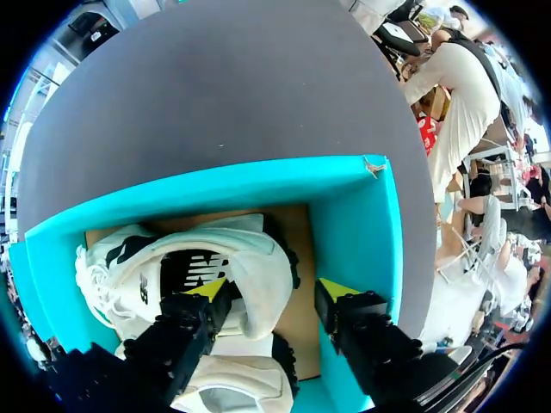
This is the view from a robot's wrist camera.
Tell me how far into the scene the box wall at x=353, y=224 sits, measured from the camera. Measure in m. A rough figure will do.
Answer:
0.10
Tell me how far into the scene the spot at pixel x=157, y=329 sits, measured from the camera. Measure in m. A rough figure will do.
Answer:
0.05
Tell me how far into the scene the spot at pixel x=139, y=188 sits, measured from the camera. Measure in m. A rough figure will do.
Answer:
0.06
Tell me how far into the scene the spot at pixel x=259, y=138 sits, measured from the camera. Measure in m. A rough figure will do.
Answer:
0.20
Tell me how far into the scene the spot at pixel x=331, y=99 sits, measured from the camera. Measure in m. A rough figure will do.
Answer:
0.21
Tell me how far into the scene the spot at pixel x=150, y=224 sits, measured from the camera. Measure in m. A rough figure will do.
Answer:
0.19
